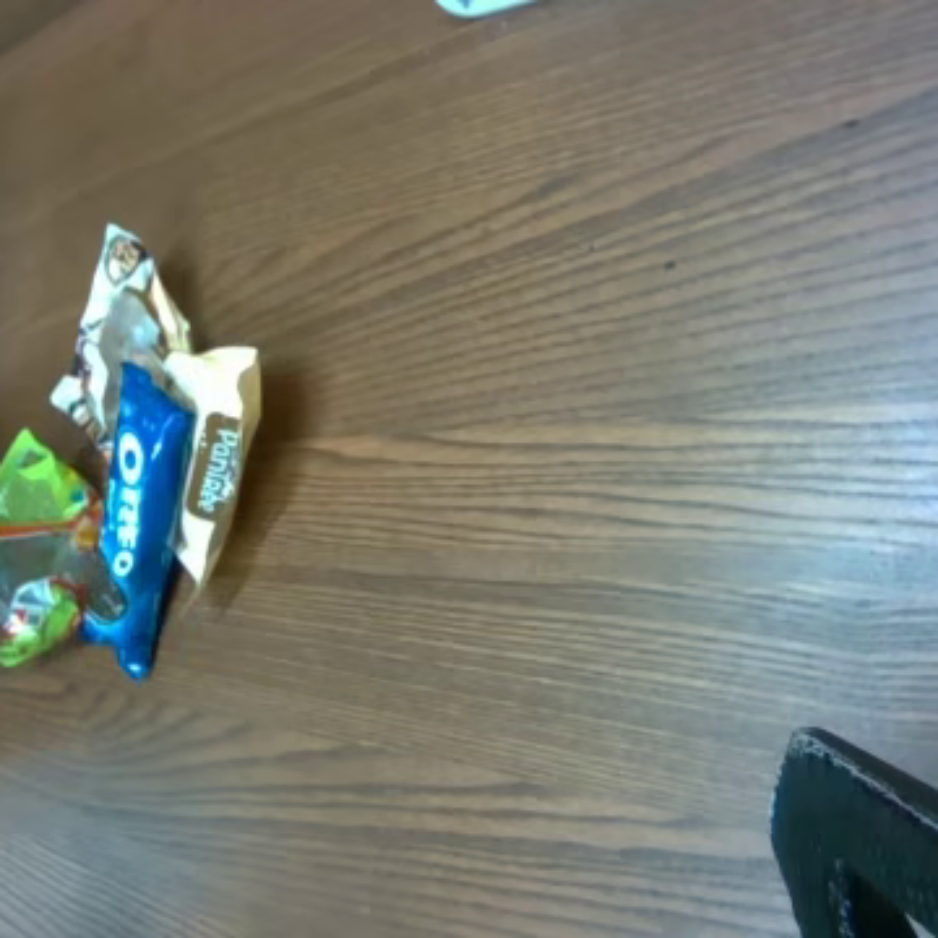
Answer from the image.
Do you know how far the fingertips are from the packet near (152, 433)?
approx. 40.0 centimetres

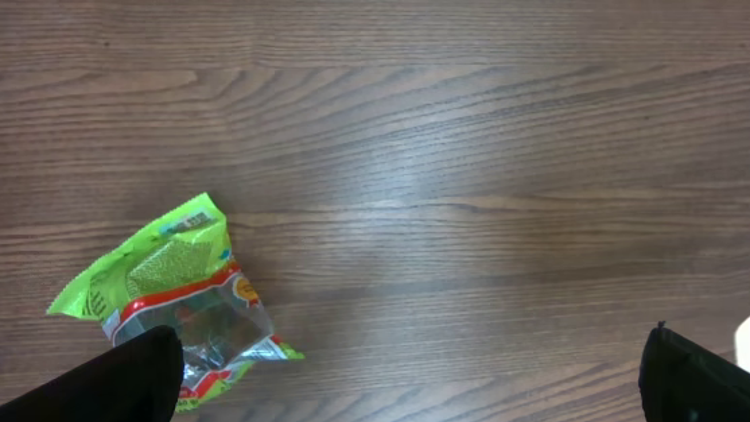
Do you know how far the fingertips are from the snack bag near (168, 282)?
approx. 27.2 centimetres

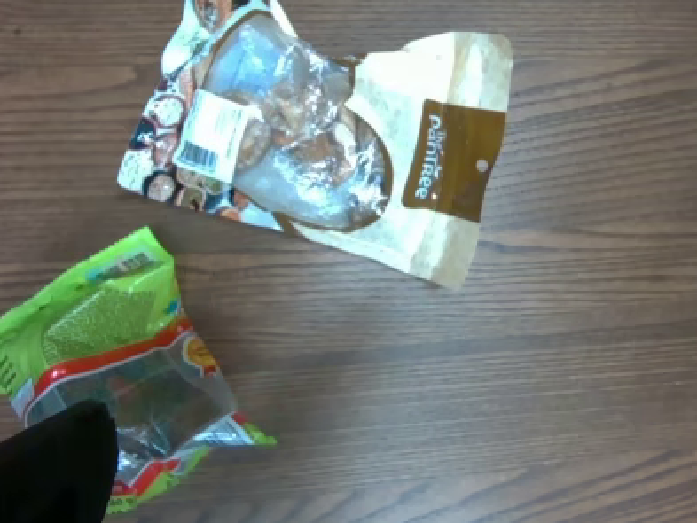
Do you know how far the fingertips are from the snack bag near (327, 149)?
approx. 27.9 centimetres

